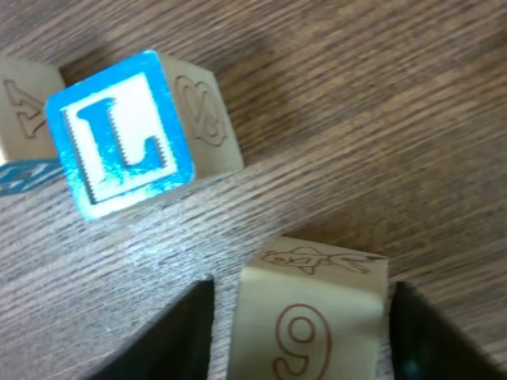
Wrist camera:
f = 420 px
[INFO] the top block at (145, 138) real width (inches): 1.6
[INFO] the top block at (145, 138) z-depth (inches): 3.5
